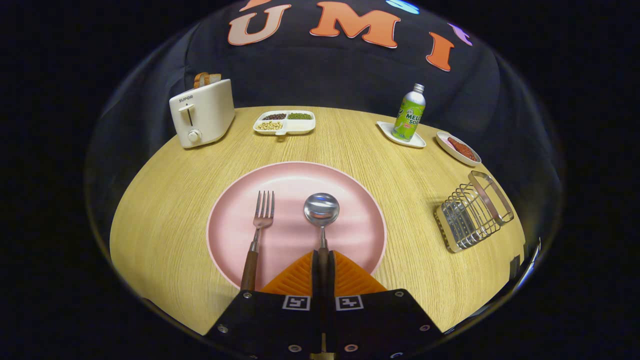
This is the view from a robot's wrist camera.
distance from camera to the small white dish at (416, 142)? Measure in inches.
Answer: Looks like 15.9 inches.
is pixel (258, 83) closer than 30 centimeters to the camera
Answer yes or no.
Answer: no
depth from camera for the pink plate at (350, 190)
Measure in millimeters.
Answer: About 224 millimeters.
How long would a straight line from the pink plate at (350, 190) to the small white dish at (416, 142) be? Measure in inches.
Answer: Estimated: 13.0 inches.
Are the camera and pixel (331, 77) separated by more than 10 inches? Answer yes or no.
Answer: yes
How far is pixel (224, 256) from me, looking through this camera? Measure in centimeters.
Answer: 13.2 centimeters from the camera.
